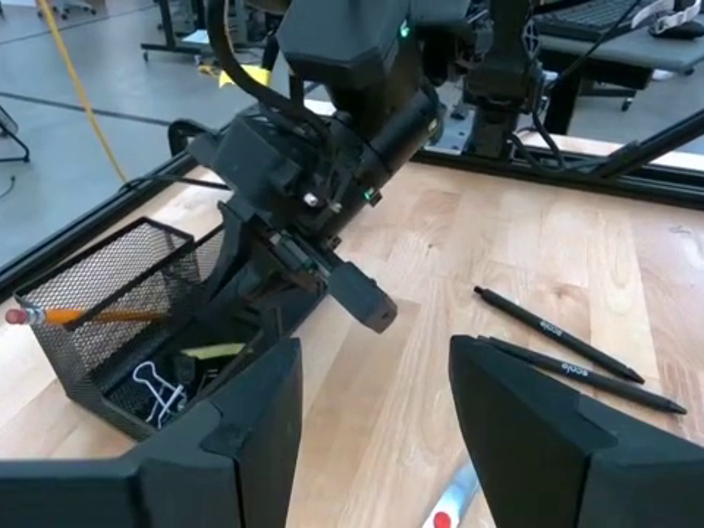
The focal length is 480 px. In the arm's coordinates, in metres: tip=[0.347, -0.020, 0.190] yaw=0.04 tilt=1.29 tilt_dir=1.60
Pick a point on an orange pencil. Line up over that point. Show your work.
Orange pencil: at (21, 316)
Where the gripper would land: below the image
Error right in the image ≈ -0.153 m
Error up in the image ≈ 0.088 m
Image right, in the arm's axes = (cos(yaw), sin(yaw)) = (cos(0.04), sin(0.04)) = (0.999, 0.040)
Image up, in the arm's axes = (-sin(yaw), cos(yaw)) = (-0.040, 0.999)
Move = error right × image right + error up × image up = -0.153 × (0.999, 0.040) + 0.088 × (-0.040, 0.999) = (-0.156, 0.082) m
New position = tip + move = (0.347, -0.020) + (-0.156, 0.082) = (0.191, 0.062) m
Distance to move = √((-0.156)² + 0.082²) = 0.176 m
Lined up before the move (within 0.02 m)? 0.176 ≥ 0.02, so no
